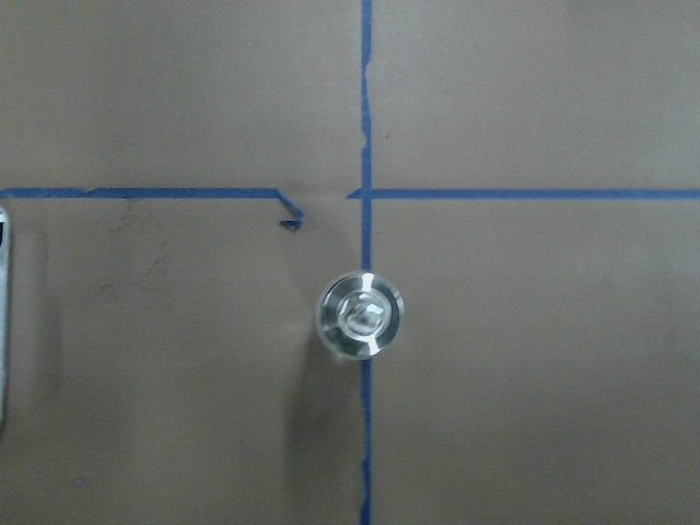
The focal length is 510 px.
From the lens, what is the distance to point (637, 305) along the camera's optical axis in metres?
0.510

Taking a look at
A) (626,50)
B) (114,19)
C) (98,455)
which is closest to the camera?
(98,455)

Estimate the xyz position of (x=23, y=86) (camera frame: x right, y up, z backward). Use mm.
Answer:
(-309, 164, -475)

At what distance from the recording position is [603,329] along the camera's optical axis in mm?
505

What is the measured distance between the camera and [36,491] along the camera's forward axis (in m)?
0.449

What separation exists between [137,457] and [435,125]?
16.65 inches

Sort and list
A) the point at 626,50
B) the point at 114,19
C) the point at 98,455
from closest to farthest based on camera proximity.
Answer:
the point at 98,455, the point at 114,19, the point at 626,50

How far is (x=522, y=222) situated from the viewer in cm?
50.6

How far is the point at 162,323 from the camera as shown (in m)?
0.470

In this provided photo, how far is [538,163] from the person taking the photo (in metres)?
0.512

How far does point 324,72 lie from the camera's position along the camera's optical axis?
50.0 cm

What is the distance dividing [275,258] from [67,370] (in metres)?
0.213

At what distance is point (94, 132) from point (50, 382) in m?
0.234

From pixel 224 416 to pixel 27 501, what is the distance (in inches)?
7.33

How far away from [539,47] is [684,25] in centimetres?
16.5

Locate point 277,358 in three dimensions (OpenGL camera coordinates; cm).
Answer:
(-7.0, -9.2, -47.6)

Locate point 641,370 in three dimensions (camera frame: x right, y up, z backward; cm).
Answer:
(29.0, -11.0, -50.5)

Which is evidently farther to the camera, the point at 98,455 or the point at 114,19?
the point at 114,19

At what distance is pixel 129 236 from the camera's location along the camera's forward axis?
473 millimetres

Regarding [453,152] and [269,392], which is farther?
[453,152]

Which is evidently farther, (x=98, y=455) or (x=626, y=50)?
(x=626, y=50)

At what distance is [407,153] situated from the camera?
501 mm

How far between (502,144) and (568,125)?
0.073 meters
